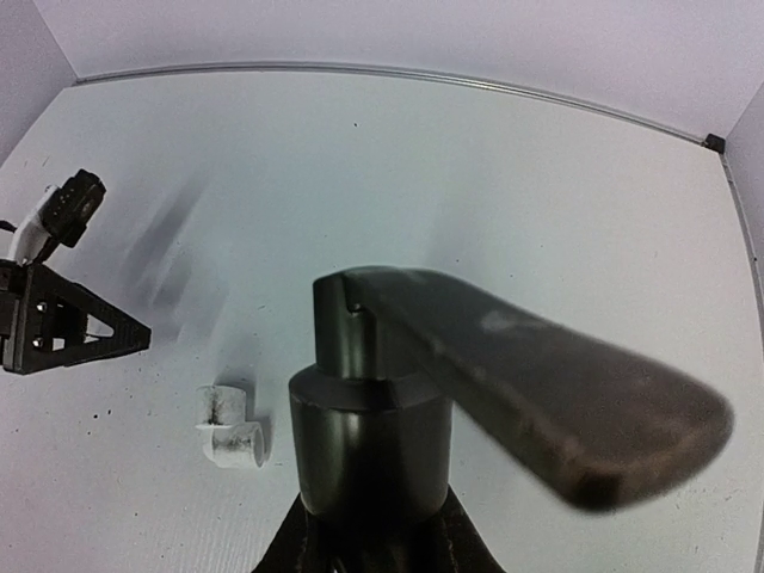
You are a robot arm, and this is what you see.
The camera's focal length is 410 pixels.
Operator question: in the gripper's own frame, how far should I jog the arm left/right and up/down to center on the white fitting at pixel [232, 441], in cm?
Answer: 10.3 cm to the left, 13.0 cm down
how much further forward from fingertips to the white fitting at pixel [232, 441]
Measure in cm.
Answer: 13.0 cm
